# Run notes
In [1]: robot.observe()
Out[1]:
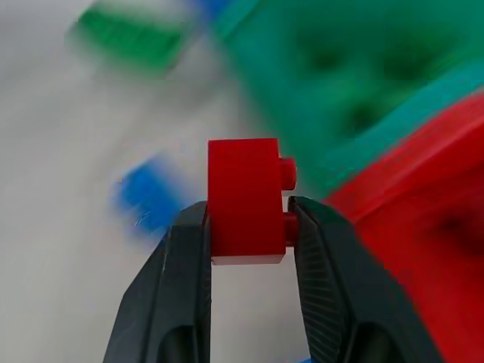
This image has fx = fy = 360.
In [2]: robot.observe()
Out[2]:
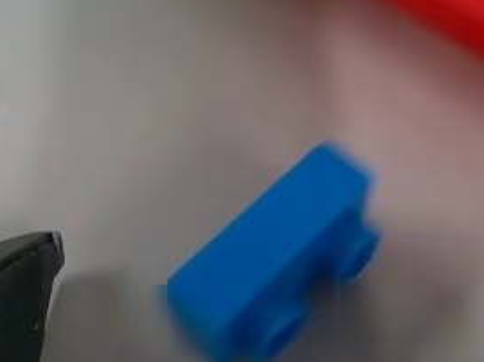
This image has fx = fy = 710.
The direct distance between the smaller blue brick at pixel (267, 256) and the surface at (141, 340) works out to 1 in.
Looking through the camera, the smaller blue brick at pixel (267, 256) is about 3 in away.
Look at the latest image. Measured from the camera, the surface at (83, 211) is 4 in away.
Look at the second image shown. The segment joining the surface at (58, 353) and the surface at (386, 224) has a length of 2 in.
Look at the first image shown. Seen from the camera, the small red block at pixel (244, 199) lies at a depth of 4 in.
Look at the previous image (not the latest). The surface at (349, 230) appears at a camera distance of 3 in.
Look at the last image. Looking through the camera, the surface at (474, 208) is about 4 in away.
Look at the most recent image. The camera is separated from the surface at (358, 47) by 5 in.
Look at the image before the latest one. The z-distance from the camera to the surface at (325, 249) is 3 in.
